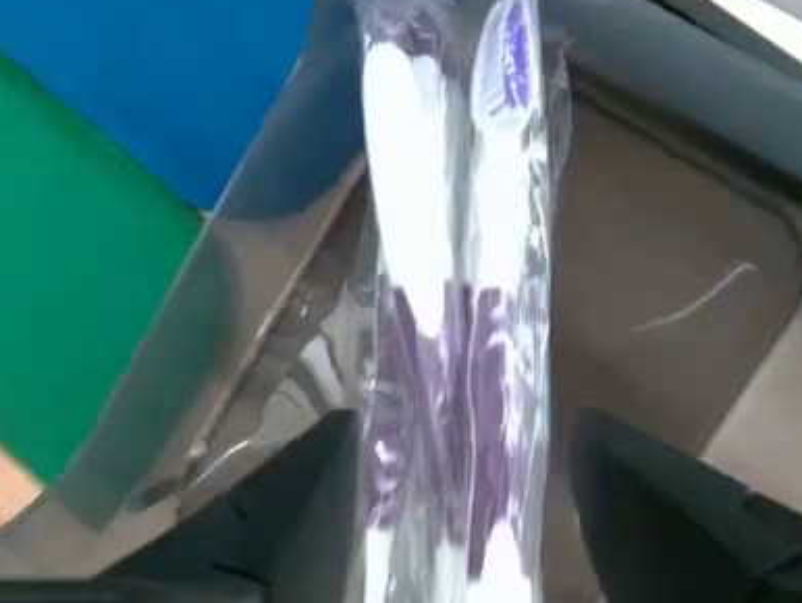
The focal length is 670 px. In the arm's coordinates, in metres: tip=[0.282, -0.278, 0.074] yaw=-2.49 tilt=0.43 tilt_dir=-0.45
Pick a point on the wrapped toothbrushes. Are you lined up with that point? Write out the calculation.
Wrapped toothbrushes: at (439, 337)
Spot straight below the gripper: (486, 412)
Offset right in the picture ≈ -0.009 m
Offset up in the picture ≈ 0.014 m
Picture right, in the arm's axes = (cos(yaw), sin(yaw)) = (cos(-2.49), sin(-2.49)) = (-0.795, -0.606)
Picture up, in the arm's axes = (-sin(yaw), cos(yaw)) = (0.606, -0.795)
Move = offset right × picture right + offset up × picture up = -0.009 × (-0.795, -0.606) + 0.014 × (0.606, -0.795) = (0.016, -0.006) m
New position = tip + move = (0.282, -0.278) + (0.016, -0.006) = (0.298, -0.284) m
Distance to move = √(0.016² + (-0.006)²) = 0.017 m
Lined up (within 0.02 m)? 0.017 < 0.02, so yes
